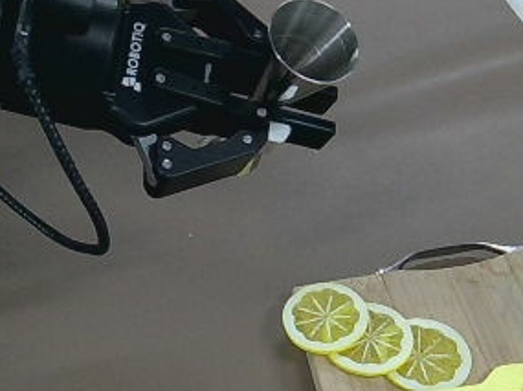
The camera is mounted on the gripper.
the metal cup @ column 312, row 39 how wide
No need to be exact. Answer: about 43 mm
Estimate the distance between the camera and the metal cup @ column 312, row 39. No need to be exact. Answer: about 432 mm
